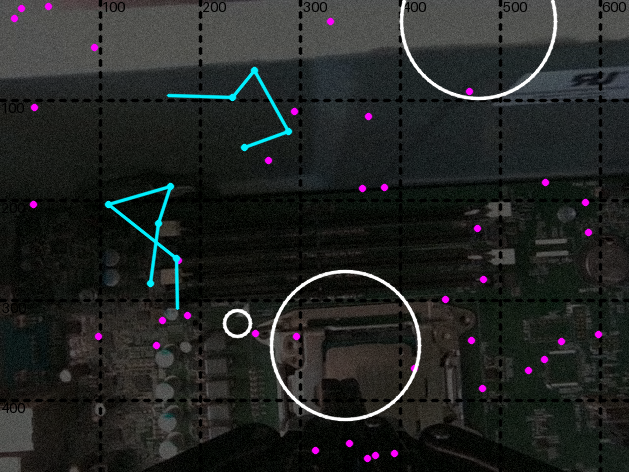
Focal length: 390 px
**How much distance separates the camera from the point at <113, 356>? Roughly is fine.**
About 181 millimetres.

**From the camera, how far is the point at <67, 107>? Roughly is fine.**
About 83 millimetres.

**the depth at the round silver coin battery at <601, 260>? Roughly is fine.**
About 177 millimetres.

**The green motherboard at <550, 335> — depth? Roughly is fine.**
About 182 millimetres.

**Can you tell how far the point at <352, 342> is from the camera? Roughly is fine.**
About 175 millimetres.

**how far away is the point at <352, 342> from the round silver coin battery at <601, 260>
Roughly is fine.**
About 121 millimetres.

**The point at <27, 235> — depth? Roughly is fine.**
About 181 millimetres.

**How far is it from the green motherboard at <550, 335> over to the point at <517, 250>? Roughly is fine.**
About 43 millimetres.

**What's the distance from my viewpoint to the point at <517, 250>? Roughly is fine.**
About 183 millimetres.

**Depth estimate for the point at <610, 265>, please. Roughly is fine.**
About 177 millimetres.

